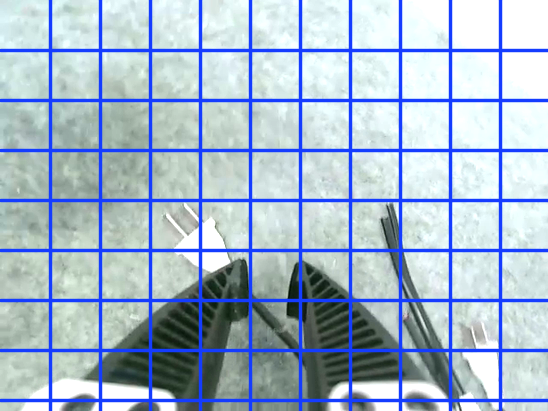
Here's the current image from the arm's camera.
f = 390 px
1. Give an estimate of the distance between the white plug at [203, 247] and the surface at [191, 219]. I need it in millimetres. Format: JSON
{"answer_mm": 20}
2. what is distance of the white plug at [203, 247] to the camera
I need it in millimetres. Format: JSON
{"answer_mm": 200}
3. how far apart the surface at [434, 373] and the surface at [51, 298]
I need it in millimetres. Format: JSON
{"answer_mm": 219}
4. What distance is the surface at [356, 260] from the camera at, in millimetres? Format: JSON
{"answer_mm": 249}
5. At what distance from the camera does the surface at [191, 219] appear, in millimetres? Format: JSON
{"answer_mm": 211}
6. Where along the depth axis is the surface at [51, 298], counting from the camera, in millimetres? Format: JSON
{"answer_mm": 170}
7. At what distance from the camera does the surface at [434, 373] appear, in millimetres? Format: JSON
{"answer_mm": 243}
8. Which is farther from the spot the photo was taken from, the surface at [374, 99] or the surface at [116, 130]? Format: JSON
{"answer": "surface at [374, 99]"}
